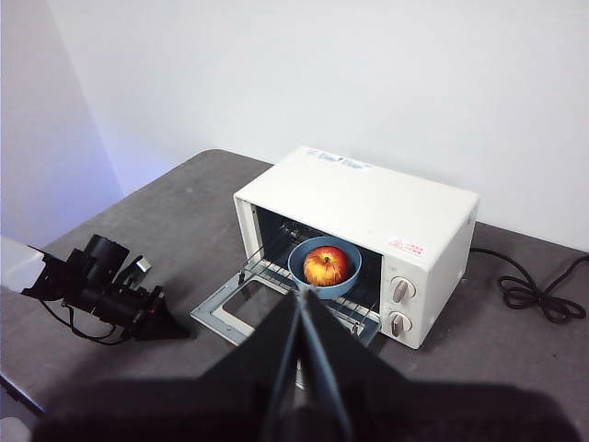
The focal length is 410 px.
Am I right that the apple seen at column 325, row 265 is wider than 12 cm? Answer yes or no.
No
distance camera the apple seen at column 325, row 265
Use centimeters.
Close to 64.6 cm.
